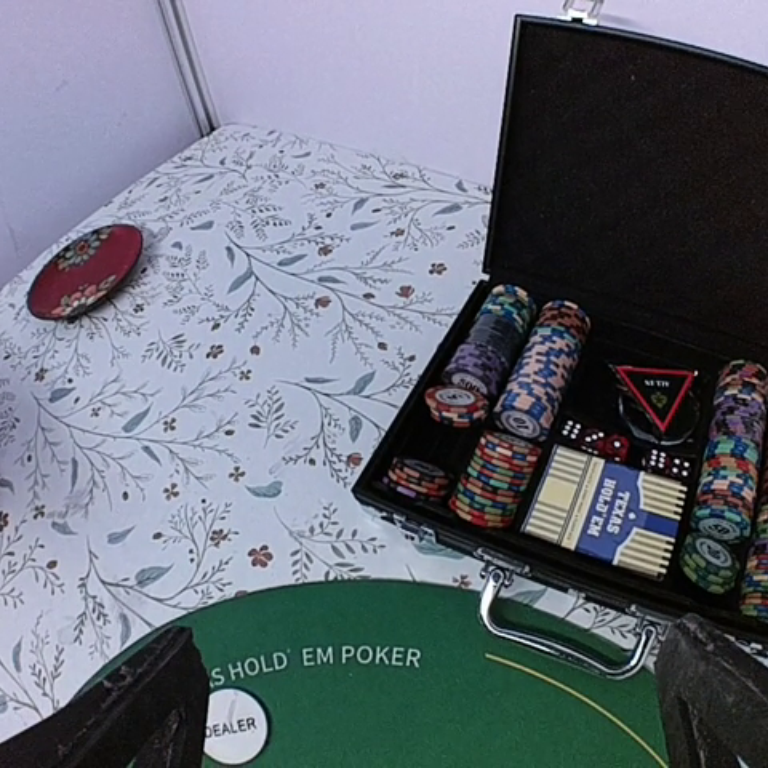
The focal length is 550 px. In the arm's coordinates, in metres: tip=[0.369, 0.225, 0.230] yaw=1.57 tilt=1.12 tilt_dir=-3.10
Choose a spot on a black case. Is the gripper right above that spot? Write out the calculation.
Black case: pixel (708, 199)
Spot straight below the gripper: (464, 718)
Error right in the picture ~ 0.188 m
Error up in the picture ~ 0.279 m
Picture right, in the arm's axes = (cos(yaw), sin(yaw)) = (cos(1.57), sin(1.57)) = (0.001, 1.000)
Picture up, in the arm's axes = (-sin(yaw), cos(yaw)) = (-1.000, 0.001)
Move = error right * picture right + error up * picture up = 0.188 * (0.001, 1.000) + 0.279 * (-1.000, 0.001) = (-0.279, 0.188) m
Goal = tip + move = (0.369, 0.225) + (-0.279, 0.188) = (0.090, 0.413) m
Distance to move = sqrt((-0.279)**2 + 0.188**2) = 0.336 m
Lined up (within 0.02 m)? 0.336 >= 0.02, so no
